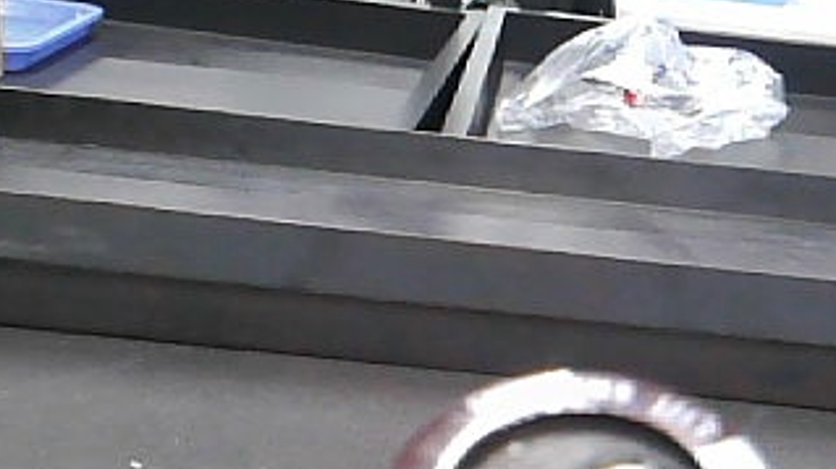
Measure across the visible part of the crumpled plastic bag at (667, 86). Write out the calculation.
Actual span ≈ 30.7 cm
Edges: (528, 71), (784, 100)
Span in pixels = √((784 - 528)² + (100 - 71)²) = 258 px
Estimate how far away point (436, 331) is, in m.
0.703
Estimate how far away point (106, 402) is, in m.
0.641
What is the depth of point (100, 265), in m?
0.681
